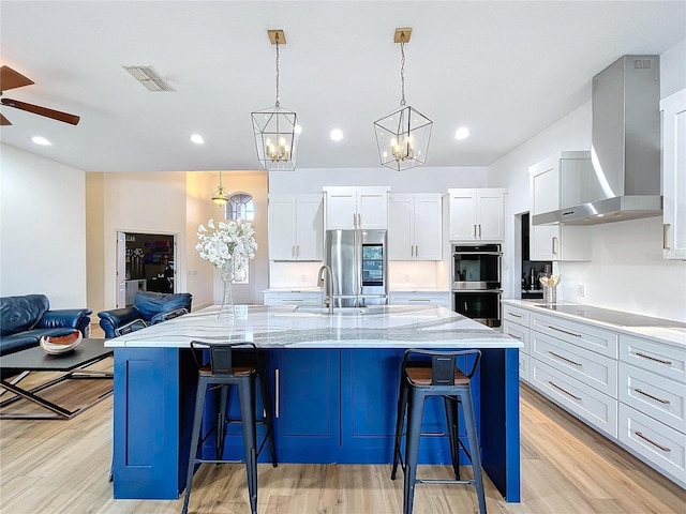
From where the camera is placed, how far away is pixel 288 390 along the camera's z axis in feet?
7.43

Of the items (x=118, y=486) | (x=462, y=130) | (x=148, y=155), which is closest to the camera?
(x=118, y=486)

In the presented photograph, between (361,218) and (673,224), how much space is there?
3332 millimetres

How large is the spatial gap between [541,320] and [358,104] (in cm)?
268

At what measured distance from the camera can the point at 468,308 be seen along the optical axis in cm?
482

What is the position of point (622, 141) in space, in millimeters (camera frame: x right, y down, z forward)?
(2150, -887, 2662)

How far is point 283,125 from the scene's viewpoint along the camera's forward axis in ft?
7.59

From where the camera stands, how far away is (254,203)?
973cm

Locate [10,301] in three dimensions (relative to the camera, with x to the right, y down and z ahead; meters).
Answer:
(-4.12, 0.55, 4.28)

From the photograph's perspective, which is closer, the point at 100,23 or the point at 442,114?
the point at 100,23

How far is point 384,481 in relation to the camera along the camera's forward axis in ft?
6.97

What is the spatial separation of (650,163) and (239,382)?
3.26 metres

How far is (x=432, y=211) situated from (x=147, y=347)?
4.21 m

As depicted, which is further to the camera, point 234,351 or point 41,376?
point 41,376

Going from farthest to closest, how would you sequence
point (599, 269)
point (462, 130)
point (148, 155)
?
point (148, 155)
point (462, 130)
point (599, 269)

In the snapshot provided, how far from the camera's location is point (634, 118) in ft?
8.69

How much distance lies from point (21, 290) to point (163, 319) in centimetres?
274

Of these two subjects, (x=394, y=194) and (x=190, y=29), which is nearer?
(x=190, y=29)

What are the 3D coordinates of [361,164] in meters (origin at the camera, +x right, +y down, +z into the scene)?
(0.29, -1.45, 5.41)

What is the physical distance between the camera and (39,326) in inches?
177

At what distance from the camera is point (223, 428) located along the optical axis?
7.32 ft

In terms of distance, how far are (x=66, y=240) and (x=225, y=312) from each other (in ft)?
15.4

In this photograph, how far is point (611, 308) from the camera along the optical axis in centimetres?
307
